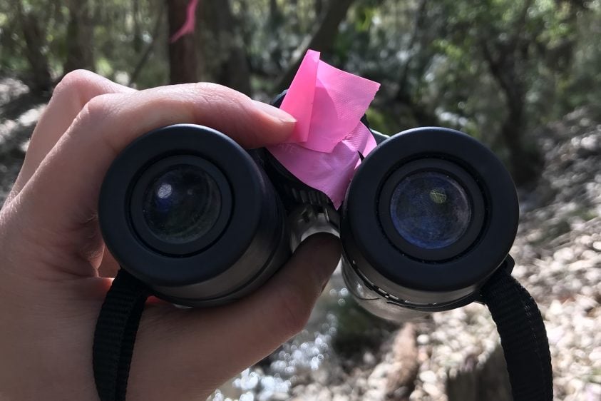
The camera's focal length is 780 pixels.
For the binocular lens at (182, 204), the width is 2.0 cm.
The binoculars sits 19.5 cm from the camera.
